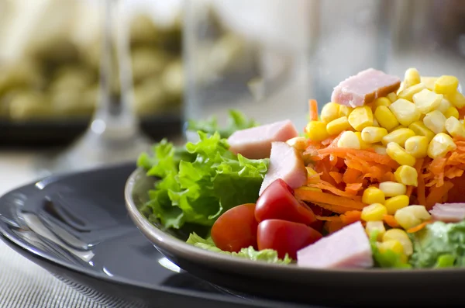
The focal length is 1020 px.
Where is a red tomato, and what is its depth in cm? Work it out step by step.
Location: (285, 237)
Edge pixels: (256, 235), (321, 237)
Apparent size = √((321 - 256)² + (237 - 235)²) = 65 px
Actual size ≈ 2.0 cm
Distance from the camera = focal length × actual size / apparent size = 1020 × 2.0 / 65 = 31.4 cm
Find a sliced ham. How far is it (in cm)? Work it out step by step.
Location: (339, 250)
Edge pixels: (297, 259), (369, 243)
Apparent size = √((369 - 297)² + (259 - 243)²) = 74 px
Actual size ≈ 2.2 cm
Distance from the camera = focal length × actual size / apparent size = 1020 × 2.2 / 74 = 30.3 cm
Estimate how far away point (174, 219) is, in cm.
37.8
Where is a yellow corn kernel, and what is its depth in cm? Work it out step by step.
Location: (411, 216)
Edge pixels: (395, 219), (428, 212)
Apparent size = √((428 - 395)² + (219 - 212)²) = 34 px
Actual size ≈ 1.1 cm
Distance from the camera = focal length × actual size / apparent size = 1020 × 1.1 / 34 = 33.0 cm
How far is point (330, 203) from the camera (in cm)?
33.8
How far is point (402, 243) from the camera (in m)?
0.31
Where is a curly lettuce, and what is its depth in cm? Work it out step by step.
Location: (199, 181)
Edge pixels: (149, 192), (266, 170)
Apparent size = √((266 - 149)² + (192 - 170)²) = 119 px
Actual size ≈ 4.4 cm
Distance from the camera = focal length × actual size / apparent size = 1020 × 4.4 / 119 = 37.7 cm
